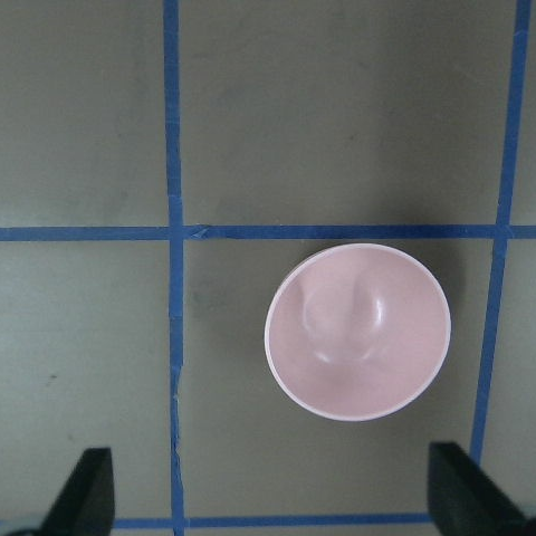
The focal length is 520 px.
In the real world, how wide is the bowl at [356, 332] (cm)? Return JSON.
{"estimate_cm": 12.3}

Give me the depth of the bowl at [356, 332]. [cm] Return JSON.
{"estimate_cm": 38.5}

